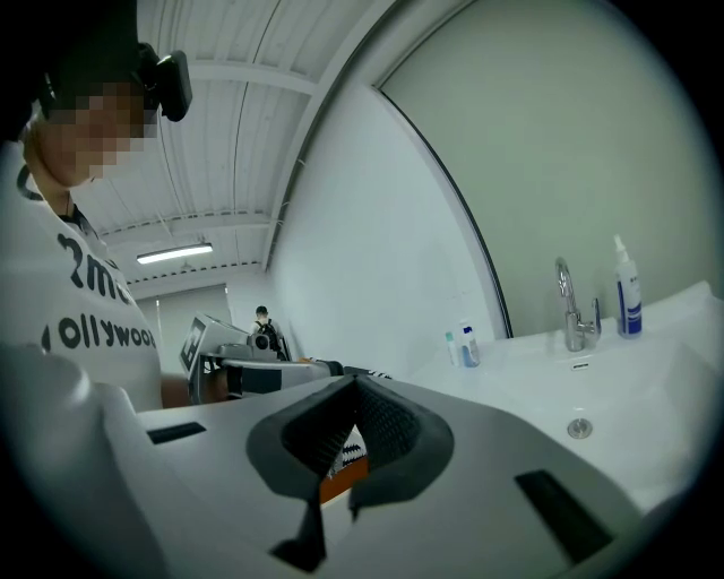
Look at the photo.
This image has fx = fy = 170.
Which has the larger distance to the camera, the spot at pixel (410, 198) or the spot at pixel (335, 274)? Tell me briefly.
The spot at pixel (335, 274).

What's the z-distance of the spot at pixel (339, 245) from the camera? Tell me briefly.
About 1.18 m.

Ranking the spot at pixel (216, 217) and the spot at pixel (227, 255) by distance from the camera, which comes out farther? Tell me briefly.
The farther one is the spot at pixel (227, 255).

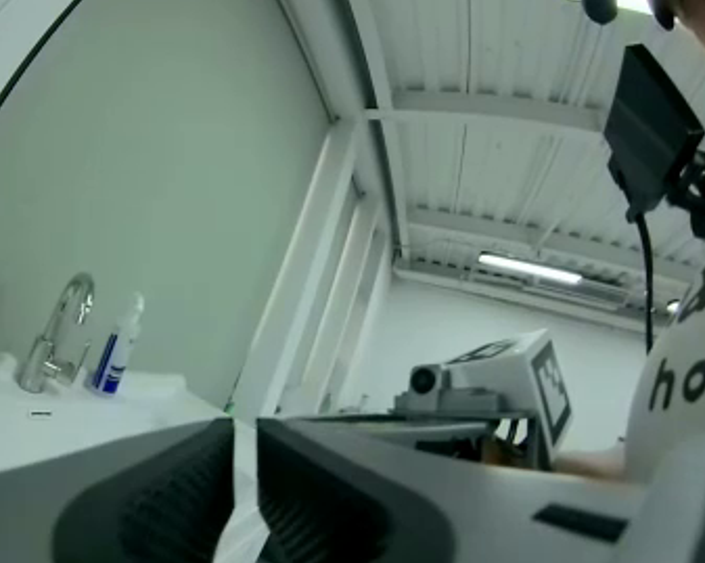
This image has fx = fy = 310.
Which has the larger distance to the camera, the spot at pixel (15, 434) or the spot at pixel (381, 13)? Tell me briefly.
The spot at pixel (381, 13).

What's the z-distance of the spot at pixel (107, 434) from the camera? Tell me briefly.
About 0.44 m.

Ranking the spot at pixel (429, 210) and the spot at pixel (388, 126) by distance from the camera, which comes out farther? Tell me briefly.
The farther one is the spot at pixel (429, 210).

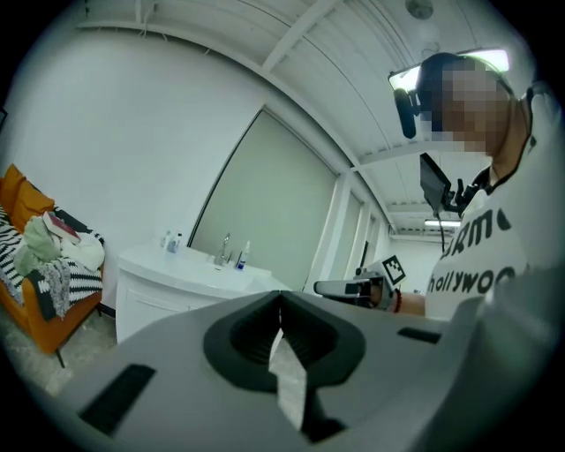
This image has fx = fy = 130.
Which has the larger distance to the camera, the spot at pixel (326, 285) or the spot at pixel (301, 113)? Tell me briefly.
The spot at pixel (301, 113).

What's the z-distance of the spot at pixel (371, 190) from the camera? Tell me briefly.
About 2.40 m.

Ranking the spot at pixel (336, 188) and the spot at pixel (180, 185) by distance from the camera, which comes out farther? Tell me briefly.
The farther one is the spot at pixel (336, 188).

